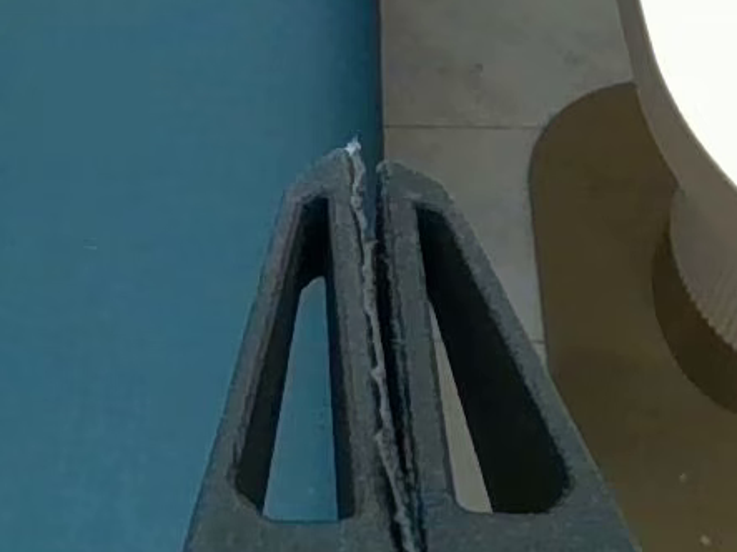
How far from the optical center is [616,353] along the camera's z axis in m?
1.14

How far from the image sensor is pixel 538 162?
4.289 ft

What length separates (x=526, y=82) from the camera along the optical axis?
4.630 feet

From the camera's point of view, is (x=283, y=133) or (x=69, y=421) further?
(x=283, y=133)

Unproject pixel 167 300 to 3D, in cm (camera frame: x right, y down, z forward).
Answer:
(-11.7, 1.3, 62.0)

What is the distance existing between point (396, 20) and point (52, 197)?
89.7 centimetres

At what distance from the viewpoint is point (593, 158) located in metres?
1.31

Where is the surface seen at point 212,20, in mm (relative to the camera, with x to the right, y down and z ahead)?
(-116, -187, 781)

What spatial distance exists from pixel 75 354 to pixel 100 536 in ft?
0.36

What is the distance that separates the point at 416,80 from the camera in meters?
1.41

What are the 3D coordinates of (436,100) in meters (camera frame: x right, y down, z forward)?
(0.082, -0.224, 1.385)

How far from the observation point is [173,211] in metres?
0.66

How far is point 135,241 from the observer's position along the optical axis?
646 mm

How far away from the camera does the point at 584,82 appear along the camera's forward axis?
1.41m

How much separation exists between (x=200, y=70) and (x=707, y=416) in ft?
2.07

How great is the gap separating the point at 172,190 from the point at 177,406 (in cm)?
15.9

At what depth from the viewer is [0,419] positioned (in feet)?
1.85

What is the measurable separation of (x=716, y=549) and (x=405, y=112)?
634 mm

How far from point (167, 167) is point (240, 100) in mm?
77
